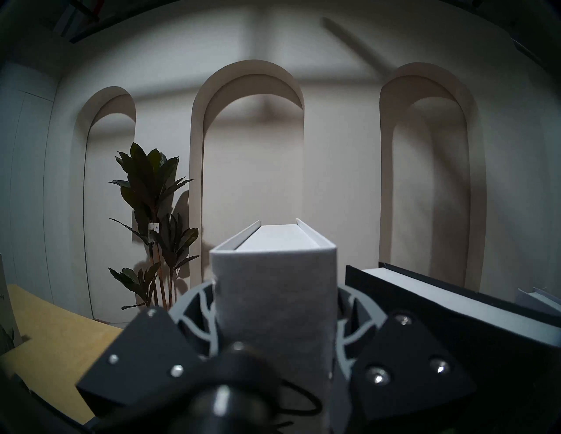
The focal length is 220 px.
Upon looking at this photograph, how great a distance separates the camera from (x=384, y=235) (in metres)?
1.510

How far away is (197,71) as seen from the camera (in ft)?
4.700

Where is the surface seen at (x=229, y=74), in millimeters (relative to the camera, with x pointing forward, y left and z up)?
(1510, 361, 1089)

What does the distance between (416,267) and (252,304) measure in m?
1.780

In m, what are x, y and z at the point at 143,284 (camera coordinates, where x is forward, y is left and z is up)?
(1.322, 0.884, -0.438)

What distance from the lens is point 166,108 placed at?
4.811ft

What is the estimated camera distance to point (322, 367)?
0.082 metres

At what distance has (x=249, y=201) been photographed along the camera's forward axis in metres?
1.621

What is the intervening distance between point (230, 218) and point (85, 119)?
1.739 metres

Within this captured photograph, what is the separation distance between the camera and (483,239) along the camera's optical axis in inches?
49.30

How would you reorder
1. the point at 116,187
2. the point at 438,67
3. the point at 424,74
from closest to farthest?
1. the point at 438,67
2. the point at 424,74
3. the point at 116,187

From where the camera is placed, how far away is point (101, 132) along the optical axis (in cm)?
175.0

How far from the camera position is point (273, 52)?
136.8cm

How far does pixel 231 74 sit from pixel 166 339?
1873 millimetres

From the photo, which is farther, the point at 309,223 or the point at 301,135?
the point at 301,135

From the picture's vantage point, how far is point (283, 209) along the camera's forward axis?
5.213ft

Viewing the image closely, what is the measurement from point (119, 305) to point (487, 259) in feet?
9.925

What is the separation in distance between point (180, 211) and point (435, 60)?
2133 mm

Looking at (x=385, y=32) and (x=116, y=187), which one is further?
(x=116, y=187)

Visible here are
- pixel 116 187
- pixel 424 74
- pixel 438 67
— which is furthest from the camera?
pixel 116 187

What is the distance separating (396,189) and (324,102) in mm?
799

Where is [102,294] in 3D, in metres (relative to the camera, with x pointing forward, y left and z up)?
(1.812, 1.693, -0.740)

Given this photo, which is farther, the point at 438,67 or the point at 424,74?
the point at 424,74
